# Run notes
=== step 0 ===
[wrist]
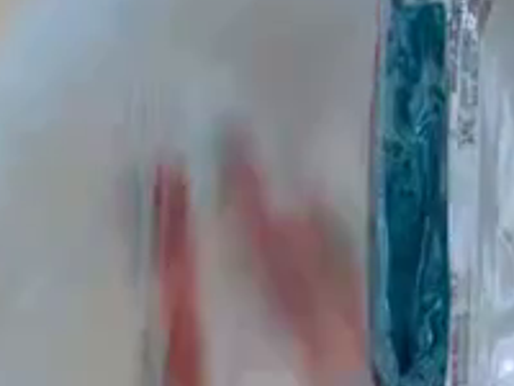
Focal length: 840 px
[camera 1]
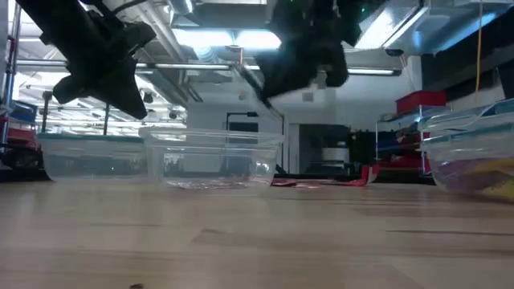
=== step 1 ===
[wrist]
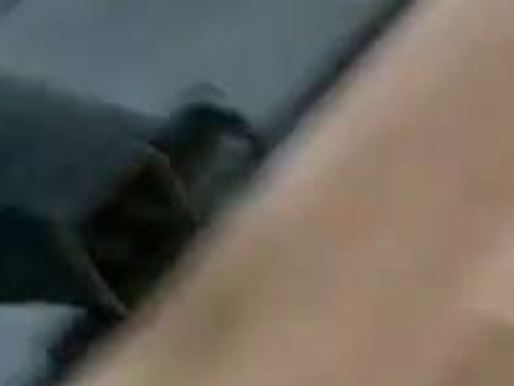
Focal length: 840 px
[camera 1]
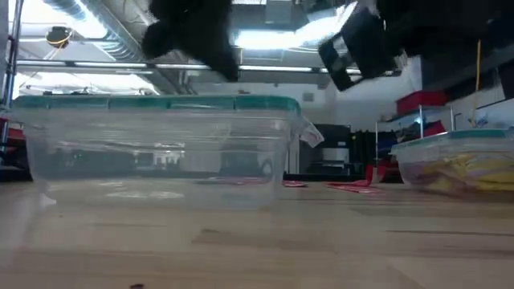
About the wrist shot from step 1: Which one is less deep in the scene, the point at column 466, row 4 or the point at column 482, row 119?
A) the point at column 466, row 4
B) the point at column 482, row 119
B)
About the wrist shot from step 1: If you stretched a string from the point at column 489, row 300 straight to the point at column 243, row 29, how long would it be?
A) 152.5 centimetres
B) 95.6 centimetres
A)
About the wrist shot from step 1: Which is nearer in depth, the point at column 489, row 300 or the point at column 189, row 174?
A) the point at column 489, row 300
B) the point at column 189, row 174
A)
